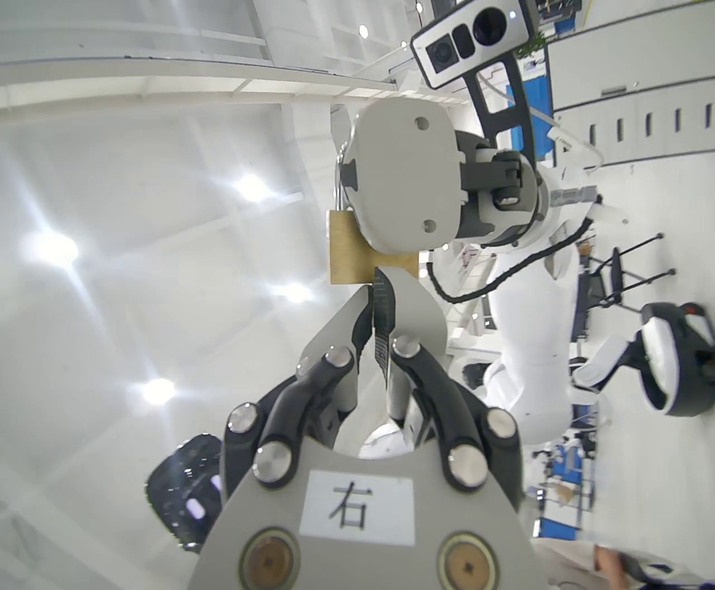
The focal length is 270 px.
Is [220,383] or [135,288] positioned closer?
[135,288]

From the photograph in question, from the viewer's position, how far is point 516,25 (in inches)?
4.90

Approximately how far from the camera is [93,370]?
8.742ft

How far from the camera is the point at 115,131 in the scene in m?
2.865

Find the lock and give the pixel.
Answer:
[349, 246]

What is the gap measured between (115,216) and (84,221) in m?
0.308

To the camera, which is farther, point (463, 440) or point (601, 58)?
point (601, 58)

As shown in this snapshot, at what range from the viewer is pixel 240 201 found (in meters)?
4.016

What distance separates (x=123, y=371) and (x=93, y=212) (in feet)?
6.175

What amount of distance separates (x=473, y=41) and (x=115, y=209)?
4.143 m

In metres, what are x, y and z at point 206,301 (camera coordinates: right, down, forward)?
(-2.268, 0.315, 3.708)

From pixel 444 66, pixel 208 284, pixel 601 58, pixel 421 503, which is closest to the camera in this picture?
pixel 421 503

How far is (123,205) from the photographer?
2.967m

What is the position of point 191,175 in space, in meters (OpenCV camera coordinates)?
(-2.392, -1.434, 3.518)

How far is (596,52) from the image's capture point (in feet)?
4.241

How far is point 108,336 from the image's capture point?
2814 millimetres

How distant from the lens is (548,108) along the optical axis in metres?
1.506

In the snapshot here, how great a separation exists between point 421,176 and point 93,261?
405.3 cm
